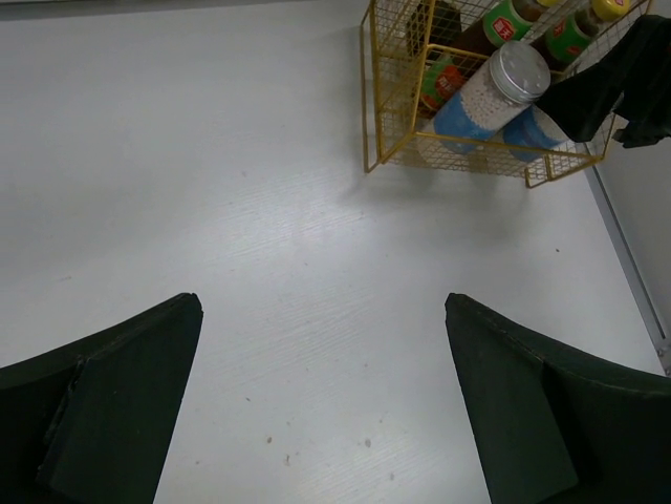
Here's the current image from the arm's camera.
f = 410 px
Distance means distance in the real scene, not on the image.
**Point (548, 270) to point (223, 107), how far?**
Approx. 47.8 cm.

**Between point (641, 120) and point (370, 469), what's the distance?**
Approx. 42.1 cm.

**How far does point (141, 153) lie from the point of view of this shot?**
Approx. 43.2 cm.

